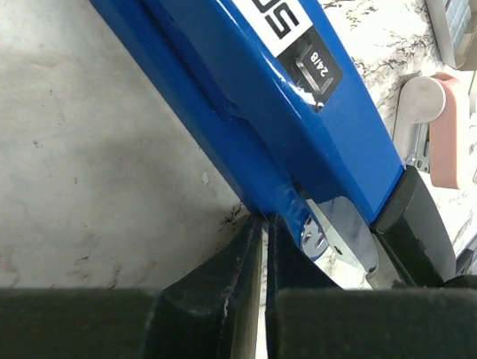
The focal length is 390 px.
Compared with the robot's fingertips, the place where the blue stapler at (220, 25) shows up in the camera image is higher.
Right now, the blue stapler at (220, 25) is 4 inches from the gripper tips.
